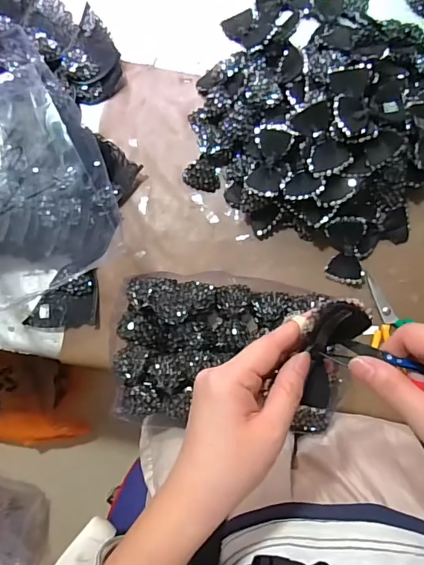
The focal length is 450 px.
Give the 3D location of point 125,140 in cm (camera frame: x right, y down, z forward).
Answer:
(-12.8, -21.1, 68.2)

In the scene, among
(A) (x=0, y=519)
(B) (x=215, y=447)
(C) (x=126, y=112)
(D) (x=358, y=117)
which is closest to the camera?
(B) (x=215, y=447)

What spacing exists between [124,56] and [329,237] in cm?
40.8

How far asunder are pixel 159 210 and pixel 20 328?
10.71 inches

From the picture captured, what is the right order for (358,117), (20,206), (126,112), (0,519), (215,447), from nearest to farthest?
(215,447) → (358,117) → (20,206) → (126,112) → (0,519)

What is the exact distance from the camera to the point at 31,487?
1.331 metres

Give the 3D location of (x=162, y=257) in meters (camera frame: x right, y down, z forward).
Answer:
(-0.072, -0.035, 0.664)

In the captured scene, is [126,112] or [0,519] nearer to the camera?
[126,112]

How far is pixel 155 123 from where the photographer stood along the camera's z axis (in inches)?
27.16

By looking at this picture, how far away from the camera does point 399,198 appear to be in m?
0.632

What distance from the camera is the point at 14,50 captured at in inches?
26.01

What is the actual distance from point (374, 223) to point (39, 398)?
1.011 m

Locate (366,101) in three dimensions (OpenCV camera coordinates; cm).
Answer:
(19.3, -22.5, 56.3)

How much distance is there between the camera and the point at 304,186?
596 mm

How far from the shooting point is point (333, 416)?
57.8cm

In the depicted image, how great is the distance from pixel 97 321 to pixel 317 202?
35.3cm

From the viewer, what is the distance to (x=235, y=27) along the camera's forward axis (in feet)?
2.271

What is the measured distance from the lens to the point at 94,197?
2.137 feet

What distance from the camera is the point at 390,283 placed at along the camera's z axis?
0.643 meters

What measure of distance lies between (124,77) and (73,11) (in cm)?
12.6

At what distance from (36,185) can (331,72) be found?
0.412 meters

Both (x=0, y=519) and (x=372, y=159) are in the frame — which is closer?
(x=372, y=159)

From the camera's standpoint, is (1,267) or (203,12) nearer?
(1,267)
